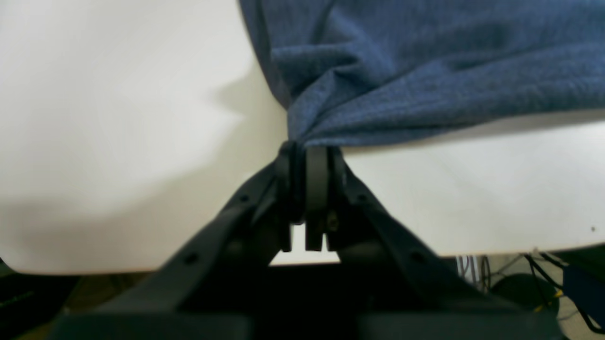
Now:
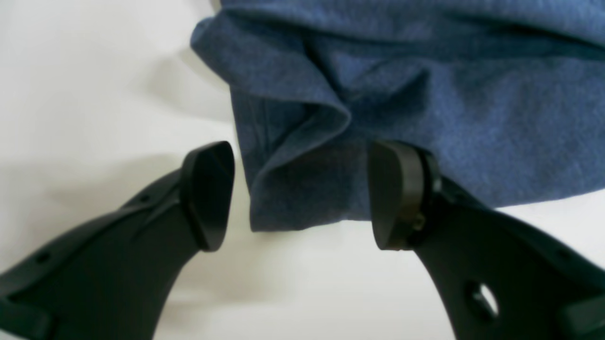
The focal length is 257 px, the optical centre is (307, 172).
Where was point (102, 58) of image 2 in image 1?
out of view
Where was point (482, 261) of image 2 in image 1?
on the gripper
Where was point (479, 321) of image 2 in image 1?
on the gripper
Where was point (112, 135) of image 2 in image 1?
out of view
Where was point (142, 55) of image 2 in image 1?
out of view
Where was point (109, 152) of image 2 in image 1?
out of view
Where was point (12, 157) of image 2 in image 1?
out of view
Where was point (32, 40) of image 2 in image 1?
out of view
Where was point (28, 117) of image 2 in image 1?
out of view
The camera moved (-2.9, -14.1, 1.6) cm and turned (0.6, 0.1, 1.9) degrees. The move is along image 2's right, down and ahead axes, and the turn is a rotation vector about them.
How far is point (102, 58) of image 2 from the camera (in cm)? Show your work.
Match in image 1: out of view, so can't triangulate
Depth ≈ 17.3 cm
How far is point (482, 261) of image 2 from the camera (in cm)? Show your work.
Match in image 1: it moves with the camera, so can't triangulate
Depth ≈ 6.2 cm
